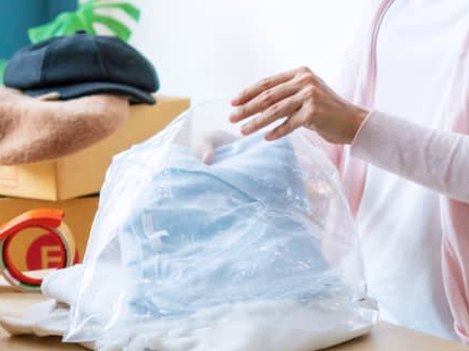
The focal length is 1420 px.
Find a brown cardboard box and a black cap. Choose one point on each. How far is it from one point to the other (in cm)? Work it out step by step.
Brown cardboard box: pixel (73, 165), depth ≈ 190.5 cm
Black cap: pixel (83, 69), depth ≈ 192.8 cm
Difference in the image plane ≈ 13.3 cm
Depth difference = 192.8 - 190.5 = 2.3 cm
Straight-line distance = √(difference in the image plane² + depth difference²) = √(13.3² + 2.3²) = 13.5 cm
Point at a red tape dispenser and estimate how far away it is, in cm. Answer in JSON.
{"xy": [20, 225], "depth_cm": 143.6}
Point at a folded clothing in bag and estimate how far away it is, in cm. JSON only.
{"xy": [214, 259], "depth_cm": 123.2}
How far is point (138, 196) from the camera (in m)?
1.252
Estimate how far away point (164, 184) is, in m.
1.252
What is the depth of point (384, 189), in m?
1.529
